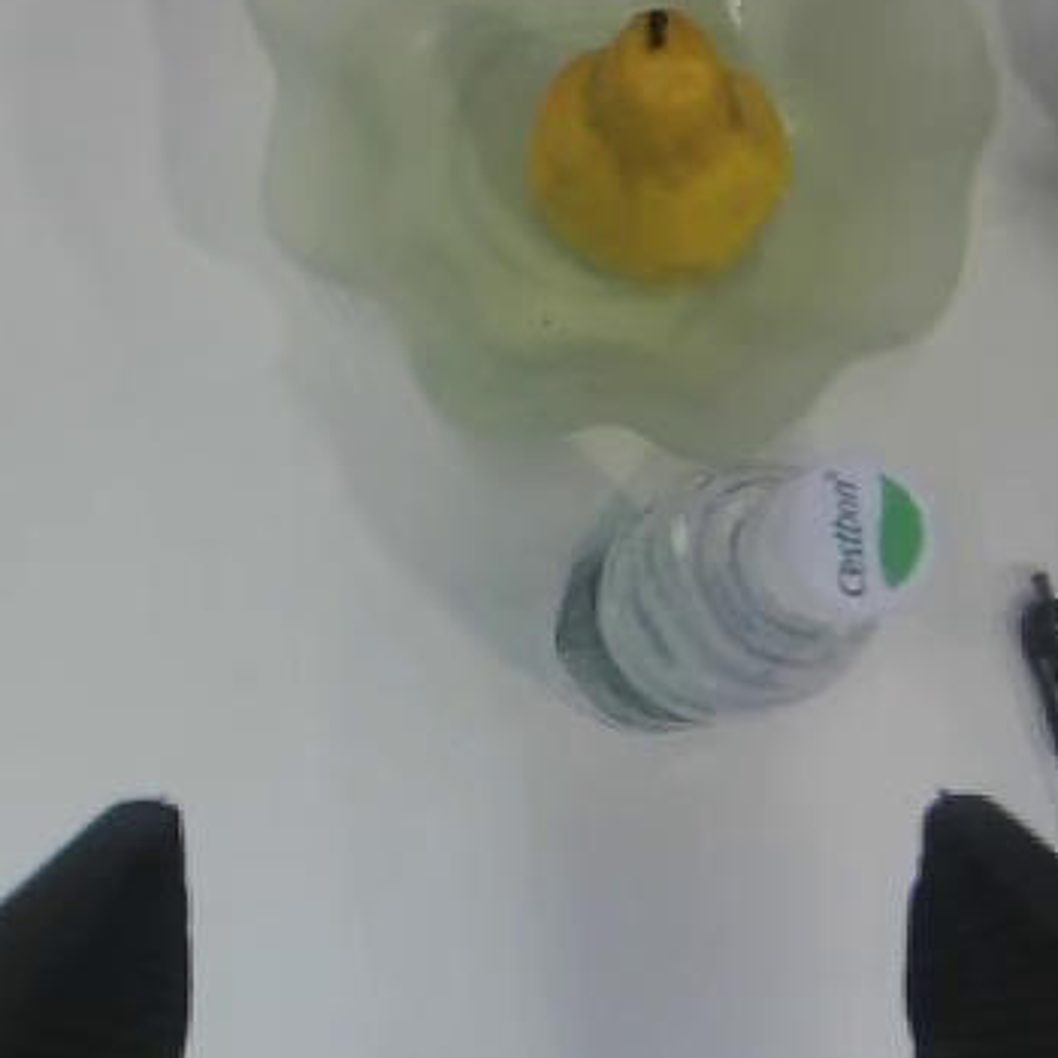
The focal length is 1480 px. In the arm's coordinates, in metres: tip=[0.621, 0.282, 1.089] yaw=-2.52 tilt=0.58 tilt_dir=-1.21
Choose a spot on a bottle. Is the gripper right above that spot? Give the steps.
Bottle: at (736, 593)
Going straight down, the gripper lands at: (353, 828)
Gap right in the picture ≈ 0.068 m
Gap up in the picture ≈ 0.050 m
Picture right, in the arm's axes = (cos(yaw), sin(yaw)) = (cos(-2.52), sin(-2.52)) = (-0.813, -0.582)
Picture up, in the arm's axes = (-sin(yaw), cos(yaw)) = (0.582, -0.813)
Move = gap right × picture right + gap up × picture up = 0.068 × (-0.813, -0.582) + 0.050 × (0.582, -0.813) = (-0.026, -0.080) m
Goal = tip + move = (0.621, 0.282) + (-0.026, -0.080) = (0.595, 0.202) m
Distance to move = √((-0.026)² + (-0.080)²) = 0.084 m
Lined up (within 0.02 m)? 0.084 ≥ 0.02, so no
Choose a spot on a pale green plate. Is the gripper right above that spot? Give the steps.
Pale green plate: at (418, 19)
Going straight down, the gripper lands at: (353, 828)
Gap right in the picture ≈ 0.012 m
Gap up in the picture ≈ 0.245 m
Picture right, in the arm's axes = (cos(yaw), sin(yaw)) = (cos(-2.52), sin(-2.52)) = (-0.813, -0.582)
Picture up, in the arm's axes = (-sin(yaw), cos(yaw)) = (0.582, -0.813)
Move = gap right × picture right + gap up × picture up = 0.012 × (-0.813, -0.582) + 0.245 × (0.582, -0.813) = (0.133, -0.206) m
Goal = tip + move = (0.621, 0.282) + (0.133, -0.206) = (0.754, 0.076) m
Distance to move = √(0.133² + (-0.206)²) = 0.245 m
Lined up (within 0.02 m)? 0.245 ≥ 0.02, so no
